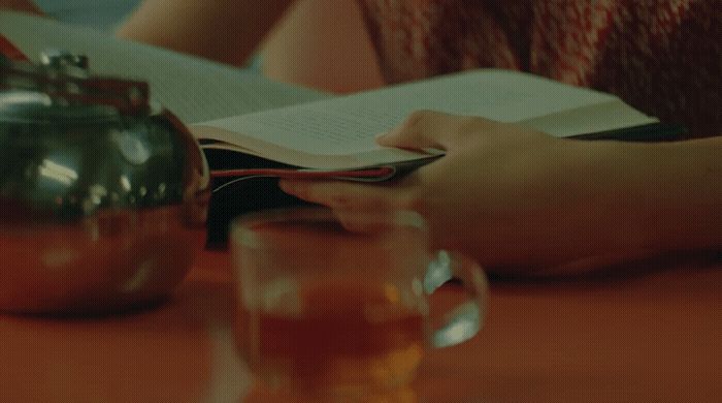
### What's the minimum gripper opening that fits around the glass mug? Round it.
10 centimeters.

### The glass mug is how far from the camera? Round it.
54 centimeters.

